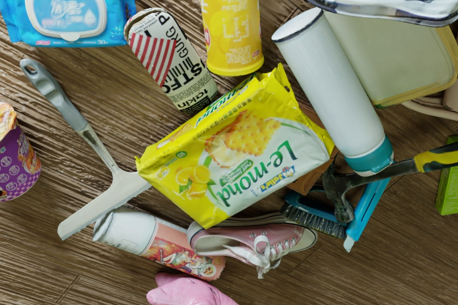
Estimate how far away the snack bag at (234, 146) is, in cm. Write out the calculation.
Opposite edges: (139, 175), (286, 76)
True span across the line of sight ≈ 24.3 cm
Span in the image = √((286 − 139)² + (175 − 76)²) = 177 px
Focal length ≈ 450 px
Distance from the camera = focal length × true span ÷ span in the image = 450 × 24.3 ÷ 177 = 61.8 cm
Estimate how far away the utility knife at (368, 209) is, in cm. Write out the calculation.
Opposite edges: (385, 178), (346, 251)
True span across the line of sight ≈ 13.3 cm
Span in the image = √((385 − 346)² + (251 − 178)²) = 83 px
Distance from the camera = focal length × true span ÷ span in the image = 450 × 13.3 ÷ 83 = 72.1 cm
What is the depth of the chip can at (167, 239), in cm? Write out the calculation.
Opposite edges: (97, 219), (225, 265)
True span across the line of sight ≈ 22.2 cm
Span in the image = √((225 − 97)² + (265 − 219)²) = 136 px
Distance from the camera = focal length × true span ÷ span in the image = 450 × 22.2 ÷ 136 = 73.5 cm
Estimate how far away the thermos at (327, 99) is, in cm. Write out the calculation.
Opposite edges: (293, 17), (384, 168)
True span across the line of sight ≈ 22.1 cm
Span in the image = √((384 − 293)² + (168 − 17)²) = 176 px
Distance from the camera = focal length × true span ÷ span in the image = 450 × 22.1 ÷ 176 = 56.5 cm
